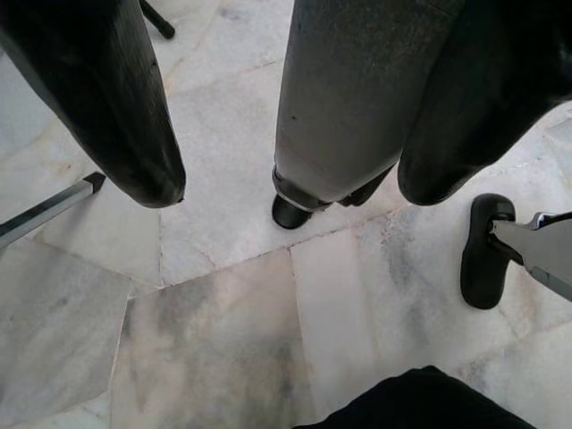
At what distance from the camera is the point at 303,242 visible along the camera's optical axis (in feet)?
1.898

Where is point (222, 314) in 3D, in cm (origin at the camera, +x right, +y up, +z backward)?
(-10.1, -14.9, -56.9)

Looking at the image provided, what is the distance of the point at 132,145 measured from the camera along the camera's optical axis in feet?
0.224

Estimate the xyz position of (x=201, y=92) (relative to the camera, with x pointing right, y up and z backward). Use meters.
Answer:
(-0.143, 0.220, -0.607)

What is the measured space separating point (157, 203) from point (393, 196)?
536 millimetres

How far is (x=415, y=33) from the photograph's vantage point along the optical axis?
8.4 cm

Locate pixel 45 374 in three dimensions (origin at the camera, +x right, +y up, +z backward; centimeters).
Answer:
(-38.2, -24.5, -56.3)

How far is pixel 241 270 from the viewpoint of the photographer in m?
0.576

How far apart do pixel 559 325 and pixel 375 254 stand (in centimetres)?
30.9

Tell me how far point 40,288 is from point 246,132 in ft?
1.385

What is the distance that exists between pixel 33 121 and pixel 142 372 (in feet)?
1.518

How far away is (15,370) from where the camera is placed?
0.564 metres

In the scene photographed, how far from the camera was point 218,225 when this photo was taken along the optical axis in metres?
0.583

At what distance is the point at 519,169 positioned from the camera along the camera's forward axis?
584 mm

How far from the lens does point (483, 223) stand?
22.10 inches

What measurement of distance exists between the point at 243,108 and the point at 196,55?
0.129 meters

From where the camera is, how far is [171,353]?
0.564 metres

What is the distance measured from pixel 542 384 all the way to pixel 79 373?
2.391 feet

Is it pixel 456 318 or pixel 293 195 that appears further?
pixel 456 318
